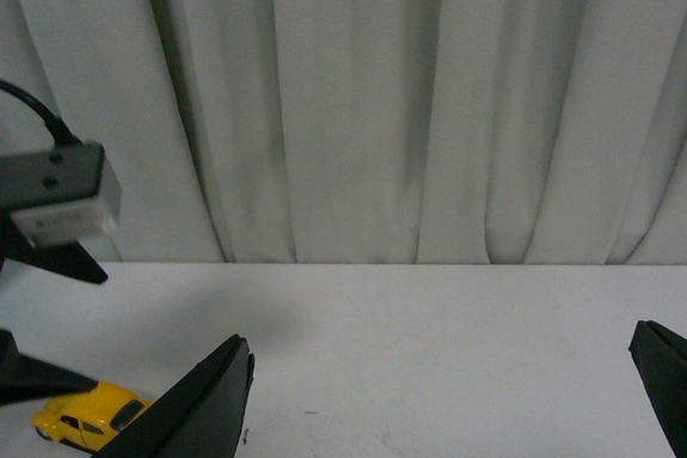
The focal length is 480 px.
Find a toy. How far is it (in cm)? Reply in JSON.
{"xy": [84, 419], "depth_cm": 35.2}
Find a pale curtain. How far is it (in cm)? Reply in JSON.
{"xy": [394, 96], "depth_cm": 46.1}
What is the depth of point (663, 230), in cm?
54.2
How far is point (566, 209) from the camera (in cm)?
52.4
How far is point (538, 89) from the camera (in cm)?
46.3
